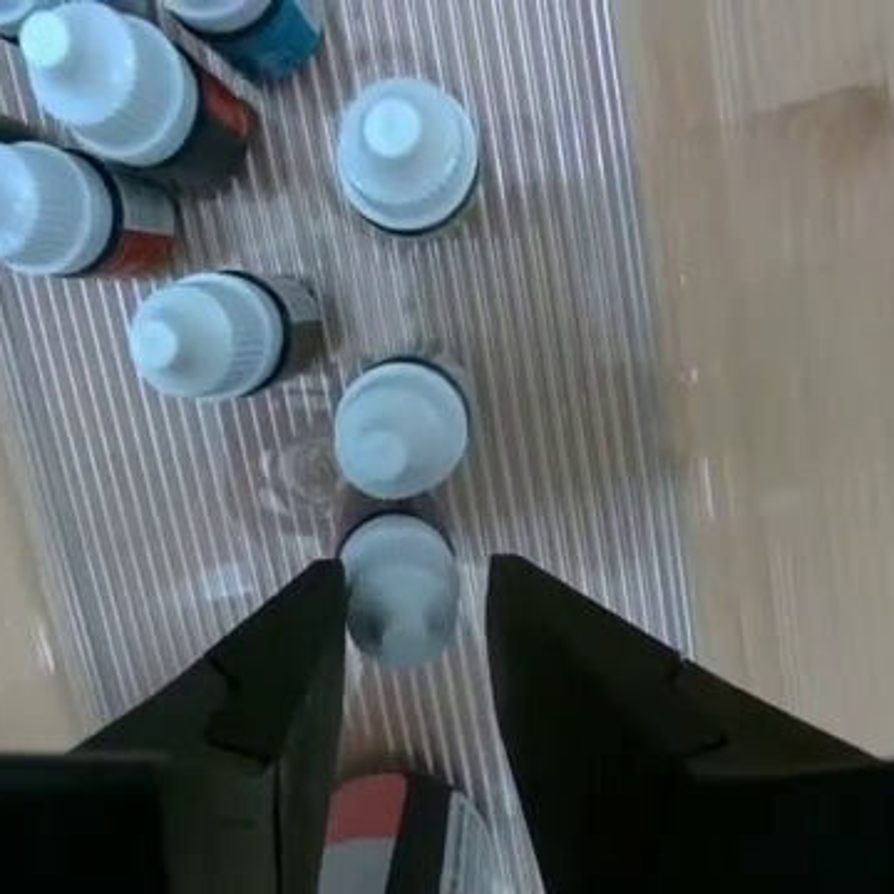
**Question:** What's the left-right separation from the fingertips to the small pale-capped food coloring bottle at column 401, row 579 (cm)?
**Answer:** 0.4 centimetres left, approximately.

